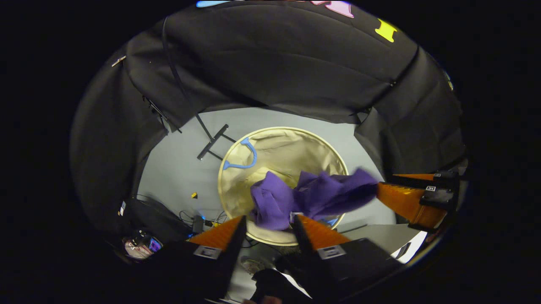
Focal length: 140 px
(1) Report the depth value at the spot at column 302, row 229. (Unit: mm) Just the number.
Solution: 104
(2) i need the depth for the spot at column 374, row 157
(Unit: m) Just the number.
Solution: 0.87
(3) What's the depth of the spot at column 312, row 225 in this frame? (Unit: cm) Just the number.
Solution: 11
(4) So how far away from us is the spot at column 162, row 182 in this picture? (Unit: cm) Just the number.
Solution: 69
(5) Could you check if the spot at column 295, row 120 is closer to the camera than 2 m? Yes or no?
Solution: Yes
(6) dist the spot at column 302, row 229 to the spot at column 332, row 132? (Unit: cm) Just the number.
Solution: 95
